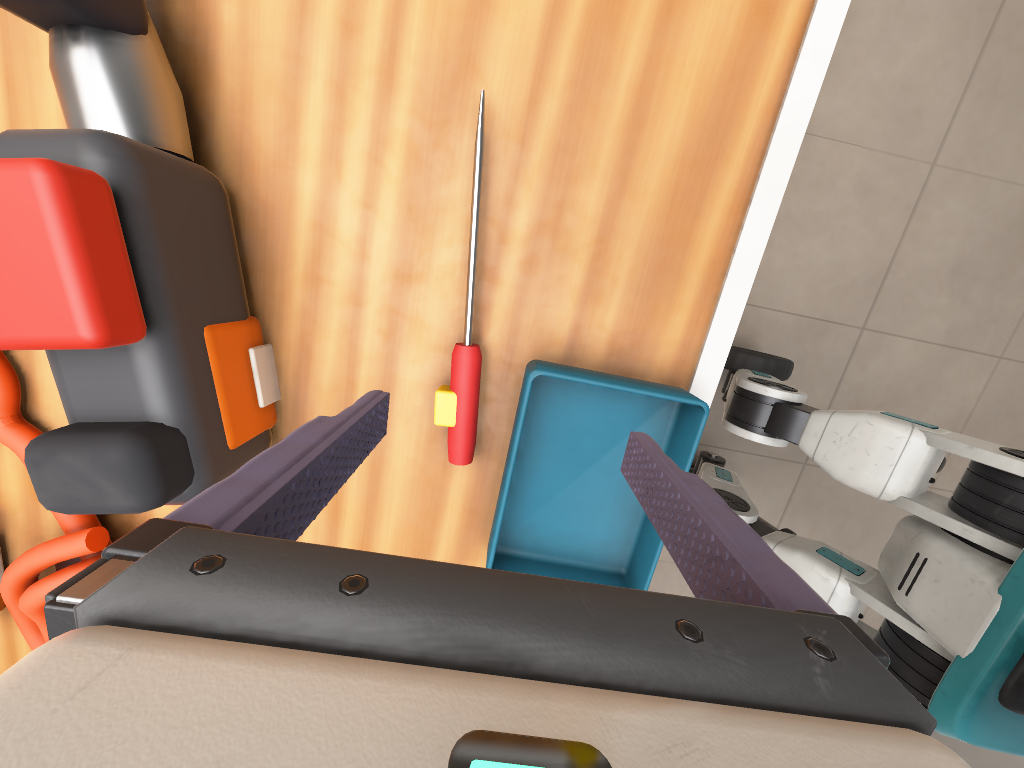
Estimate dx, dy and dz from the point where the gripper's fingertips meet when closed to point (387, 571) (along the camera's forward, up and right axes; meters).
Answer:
(-0.138, -0.008, -0.020)

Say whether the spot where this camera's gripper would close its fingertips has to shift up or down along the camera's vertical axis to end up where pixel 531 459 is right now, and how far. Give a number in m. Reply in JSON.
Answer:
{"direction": "down", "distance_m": 0.050}

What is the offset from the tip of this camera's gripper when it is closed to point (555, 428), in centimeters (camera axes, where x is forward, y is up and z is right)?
(17.2, -1.8, 4.5)

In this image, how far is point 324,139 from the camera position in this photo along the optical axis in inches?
12.55

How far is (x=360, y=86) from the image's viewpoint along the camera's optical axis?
0.309 metres

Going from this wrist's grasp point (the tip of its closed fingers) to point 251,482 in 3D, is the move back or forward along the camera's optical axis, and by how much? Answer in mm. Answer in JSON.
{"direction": "back", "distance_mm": 102}

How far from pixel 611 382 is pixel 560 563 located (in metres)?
0.217

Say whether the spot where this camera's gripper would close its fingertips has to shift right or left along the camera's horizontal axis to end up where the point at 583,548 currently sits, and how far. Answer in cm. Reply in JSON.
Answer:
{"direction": "right", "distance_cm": 7.9}

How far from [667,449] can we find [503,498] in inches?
6.68

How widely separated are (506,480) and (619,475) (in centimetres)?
12.4

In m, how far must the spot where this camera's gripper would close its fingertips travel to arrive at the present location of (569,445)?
0.189

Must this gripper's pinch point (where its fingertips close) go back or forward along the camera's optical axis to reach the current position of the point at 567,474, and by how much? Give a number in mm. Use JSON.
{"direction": "forward", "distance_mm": 184}

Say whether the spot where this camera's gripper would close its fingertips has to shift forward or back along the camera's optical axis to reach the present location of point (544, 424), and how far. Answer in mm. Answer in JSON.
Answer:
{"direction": "forward", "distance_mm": 171}

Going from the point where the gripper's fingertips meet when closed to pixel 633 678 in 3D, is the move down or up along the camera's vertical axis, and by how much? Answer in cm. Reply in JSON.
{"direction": "down", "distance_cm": 1.8}

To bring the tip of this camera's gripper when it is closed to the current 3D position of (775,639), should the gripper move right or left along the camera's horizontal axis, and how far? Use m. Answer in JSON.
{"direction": "right", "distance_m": 0.049}

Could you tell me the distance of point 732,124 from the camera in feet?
1.041

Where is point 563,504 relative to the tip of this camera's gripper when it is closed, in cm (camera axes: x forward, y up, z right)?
(19.3, -10.0, 5.6)

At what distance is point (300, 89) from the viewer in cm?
31.0

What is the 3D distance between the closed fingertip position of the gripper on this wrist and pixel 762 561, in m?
0.125

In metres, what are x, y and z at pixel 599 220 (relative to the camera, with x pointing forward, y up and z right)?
(0.336, 0.143, 0.077)
